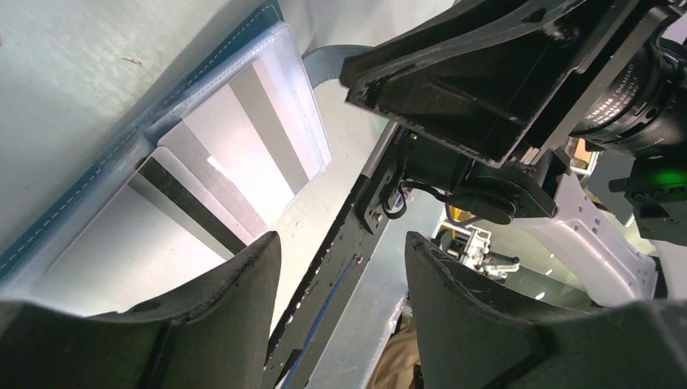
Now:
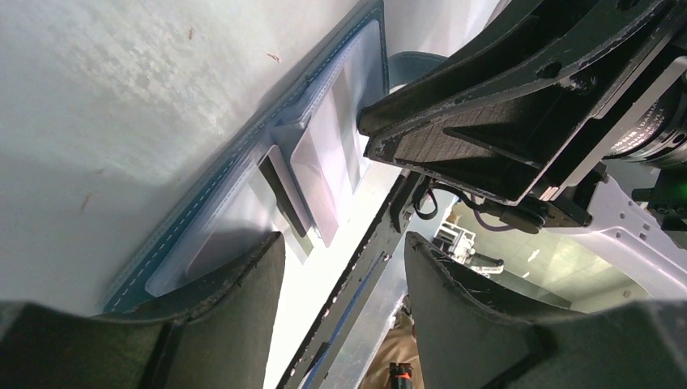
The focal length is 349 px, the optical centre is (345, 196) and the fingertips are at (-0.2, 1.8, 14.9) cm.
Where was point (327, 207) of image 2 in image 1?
[250, 207]
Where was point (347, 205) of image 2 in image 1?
[292, 206]
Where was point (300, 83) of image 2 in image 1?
[177, 86]
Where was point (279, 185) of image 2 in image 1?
[179, 187]
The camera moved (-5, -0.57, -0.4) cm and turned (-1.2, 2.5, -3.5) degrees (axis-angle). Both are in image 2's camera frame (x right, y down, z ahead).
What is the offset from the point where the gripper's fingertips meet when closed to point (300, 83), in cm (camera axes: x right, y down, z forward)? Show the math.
In image 1: (177, 86)
Lens distortion: small
Corrected for the turn = (177, 86) rotated by (1.2, -2.5, 3.5) degrees = (164, 65)
Parallax in x = 164 - 300 = -136 px
Pixels from centre = 164 - 345 = -181 px
Depth = (focal length * move right - pixels from centre * move ahead) / parallax = (349 * (-5) - (-181) * (-0.4)) / (-136) = (-1745 - 72.4) / (-136) = -1817.4 / (-136) = 13.4 cm
Right of the camera = (x - centre x) * depth / focal length = (300 - 345) * 13.4 / 349 = -1.7 cm
Down from the camera = (y - centre y) * depth / focal length = (83 - 196) * 13.4 / 349 = -4.3 cm
Offset = (right, down, depth) - fingertips = (-1.7, -4.3, 13.4) - (-0.2, 1.8, 14.9) = (-1.5, -6.1, -1.5) cm
Between the fingers? no
